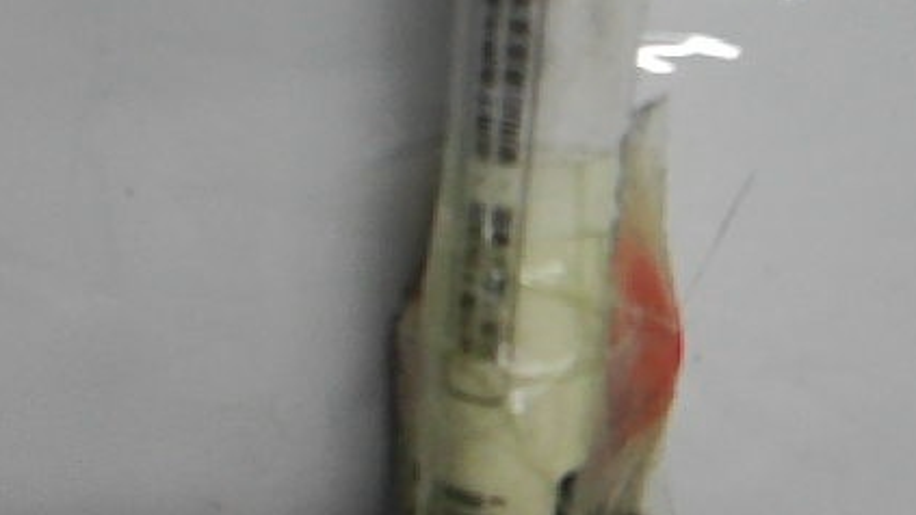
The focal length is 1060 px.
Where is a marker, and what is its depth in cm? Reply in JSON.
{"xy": [505, 384], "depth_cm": 9.0}
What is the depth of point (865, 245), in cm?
11.8
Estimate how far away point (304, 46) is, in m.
0.10
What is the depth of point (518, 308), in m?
0.09
